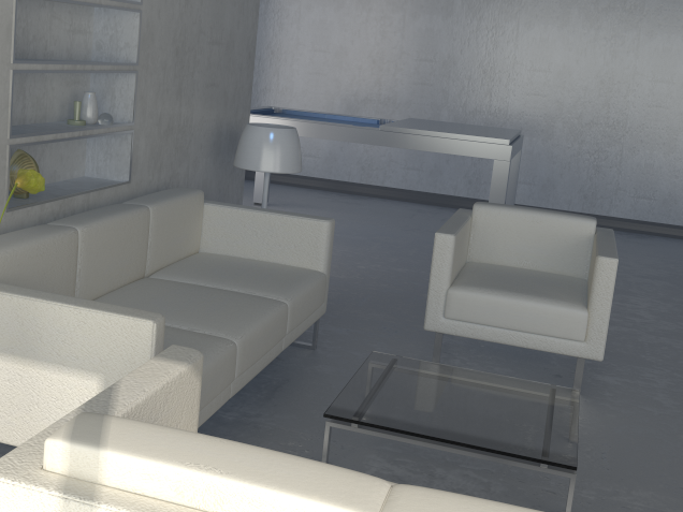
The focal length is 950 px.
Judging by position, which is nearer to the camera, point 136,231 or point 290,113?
point 136,231

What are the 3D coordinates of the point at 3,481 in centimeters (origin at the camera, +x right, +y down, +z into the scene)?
(-55, 37, 153)

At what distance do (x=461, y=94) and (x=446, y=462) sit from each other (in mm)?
5826

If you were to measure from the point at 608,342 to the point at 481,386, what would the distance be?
5.54 feet

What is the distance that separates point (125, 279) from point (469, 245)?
184 centimetres

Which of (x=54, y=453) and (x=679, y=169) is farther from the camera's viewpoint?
(x=679, y=169)

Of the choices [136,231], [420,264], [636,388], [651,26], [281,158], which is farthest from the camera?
[651,26]

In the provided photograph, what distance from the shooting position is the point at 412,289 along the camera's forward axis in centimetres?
561

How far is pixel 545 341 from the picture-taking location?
411 cm

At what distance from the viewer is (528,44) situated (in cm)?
843

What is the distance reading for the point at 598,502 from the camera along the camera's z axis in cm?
312

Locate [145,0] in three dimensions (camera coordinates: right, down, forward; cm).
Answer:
(-82, -108, 391)

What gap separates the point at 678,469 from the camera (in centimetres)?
346

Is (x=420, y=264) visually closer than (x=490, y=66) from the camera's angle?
Yes

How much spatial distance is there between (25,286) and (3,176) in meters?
0.44

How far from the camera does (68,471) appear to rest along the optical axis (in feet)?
5.16

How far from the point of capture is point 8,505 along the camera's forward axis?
1.53 metres

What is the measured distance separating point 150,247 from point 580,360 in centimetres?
185

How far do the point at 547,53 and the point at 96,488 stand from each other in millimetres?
7519

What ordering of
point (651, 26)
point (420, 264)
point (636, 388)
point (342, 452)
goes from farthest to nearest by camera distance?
1. point (651, 26)
2. point (420, 264)
3. point (636, 388)
4. point (342, 452)

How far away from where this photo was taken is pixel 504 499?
306 cm

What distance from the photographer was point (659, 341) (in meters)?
5.08

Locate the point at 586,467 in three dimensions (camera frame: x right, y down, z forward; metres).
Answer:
(0.83, 0.72, 3.38)
